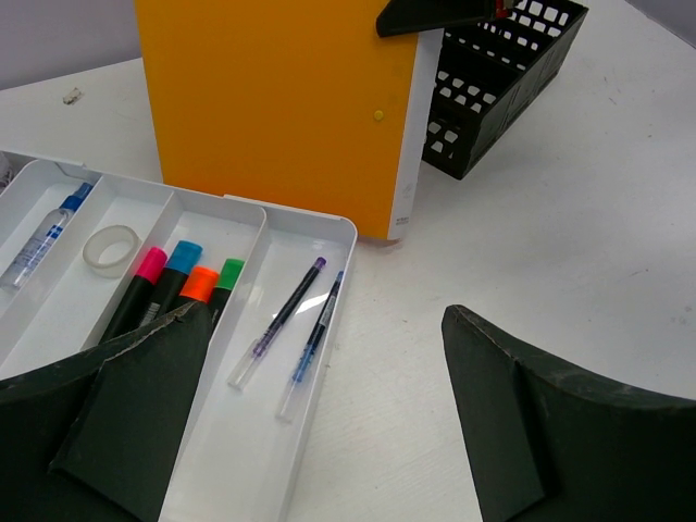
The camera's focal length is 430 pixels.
* **finger-to-white tray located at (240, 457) gap:** 234mm
* **fingertip-to-tape roll distance:** 345mm
